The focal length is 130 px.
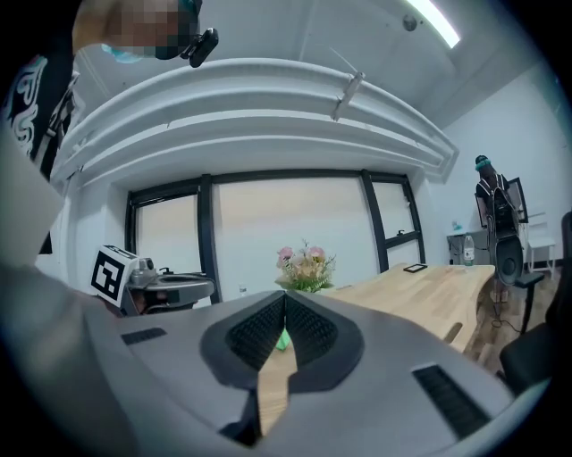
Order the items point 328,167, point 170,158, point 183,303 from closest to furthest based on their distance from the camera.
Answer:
point 183,303, point 170,158, point 328,167

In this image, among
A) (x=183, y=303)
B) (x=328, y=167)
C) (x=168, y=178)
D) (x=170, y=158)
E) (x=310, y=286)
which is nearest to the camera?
(x=183, y=303)

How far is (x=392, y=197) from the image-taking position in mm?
1550

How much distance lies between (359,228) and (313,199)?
2.011 ft

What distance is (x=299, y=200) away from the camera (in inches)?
50.91

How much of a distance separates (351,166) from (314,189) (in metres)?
0.520

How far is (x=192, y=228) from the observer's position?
40.51 inches

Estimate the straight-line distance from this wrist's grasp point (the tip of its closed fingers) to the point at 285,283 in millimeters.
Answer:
235

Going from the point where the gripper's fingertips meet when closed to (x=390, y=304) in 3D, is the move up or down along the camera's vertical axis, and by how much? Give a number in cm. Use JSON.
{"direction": "down", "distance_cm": 31.8}

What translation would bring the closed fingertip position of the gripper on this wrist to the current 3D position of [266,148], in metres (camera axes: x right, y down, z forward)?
(-0.151, -0.645, 0.848)

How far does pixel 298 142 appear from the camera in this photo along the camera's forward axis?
1014 mm

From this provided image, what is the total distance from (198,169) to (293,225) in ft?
3.219

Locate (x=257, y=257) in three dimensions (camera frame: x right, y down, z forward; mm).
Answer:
(-254, 282, 1134)

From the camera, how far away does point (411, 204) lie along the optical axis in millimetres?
1562

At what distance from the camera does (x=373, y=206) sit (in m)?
1.362

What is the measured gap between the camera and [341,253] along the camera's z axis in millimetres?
1282

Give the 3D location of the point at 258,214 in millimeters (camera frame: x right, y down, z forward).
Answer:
(-257, -94, 1197)

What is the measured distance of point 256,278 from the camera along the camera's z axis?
110.1 cm

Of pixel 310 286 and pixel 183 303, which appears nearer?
pixel 183 303

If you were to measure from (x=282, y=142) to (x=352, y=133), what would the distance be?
28.91 inches

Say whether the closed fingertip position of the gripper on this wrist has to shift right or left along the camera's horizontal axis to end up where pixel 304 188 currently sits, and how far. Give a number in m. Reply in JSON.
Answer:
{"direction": "right", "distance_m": 0.180}

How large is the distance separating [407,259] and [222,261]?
7.322 feet

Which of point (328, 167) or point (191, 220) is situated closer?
point (191, 220)

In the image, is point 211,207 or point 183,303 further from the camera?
point 211,207

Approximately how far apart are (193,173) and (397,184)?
8.326 ft

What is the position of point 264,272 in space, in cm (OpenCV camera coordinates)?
(-19.2, 41.5, 112.3)

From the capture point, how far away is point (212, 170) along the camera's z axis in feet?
3.445
